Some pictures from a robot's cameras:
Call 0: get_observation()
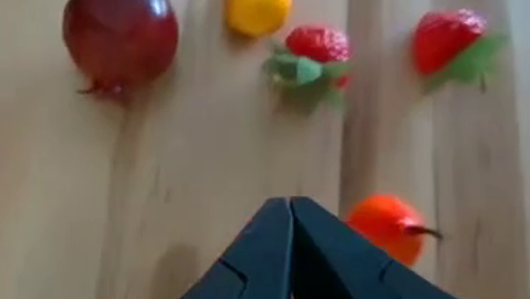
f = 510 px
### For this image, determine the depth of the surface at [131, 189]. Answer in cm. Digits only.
21.1

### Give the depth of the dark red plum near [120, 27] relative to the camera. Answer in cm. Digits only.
18.7

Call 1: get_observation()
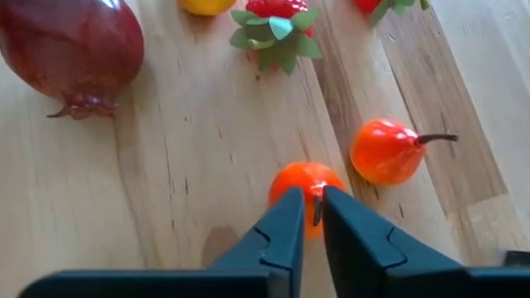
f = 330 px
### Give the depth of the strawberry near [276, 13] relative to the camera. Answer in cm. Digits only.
14.2

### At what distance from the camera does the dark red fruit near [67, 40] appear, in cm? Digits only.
11.2

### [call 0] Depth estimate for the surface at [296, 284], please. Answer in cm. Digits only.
9.1

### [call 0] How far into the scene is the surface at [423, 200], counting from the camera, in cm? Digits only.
22.9

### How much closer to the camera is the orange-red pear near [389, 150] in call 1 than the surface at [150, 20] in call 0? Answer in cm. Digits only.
5.0

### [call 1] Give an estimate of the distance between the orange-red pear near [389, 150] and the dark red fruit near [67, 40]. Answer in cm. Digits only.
12.9

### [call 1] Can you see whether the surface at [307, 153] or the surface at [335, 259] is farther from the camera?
surface at [307, 153]

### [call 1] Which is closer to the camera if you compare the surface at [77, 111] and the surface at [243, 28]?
surface at [77, 111]

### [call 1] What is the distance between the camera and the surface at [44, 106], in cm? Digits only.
14.4

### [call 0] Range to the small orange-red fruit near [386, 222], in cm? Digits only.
19.9

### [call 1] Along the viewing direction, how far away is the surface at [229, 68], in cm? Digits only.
16.2

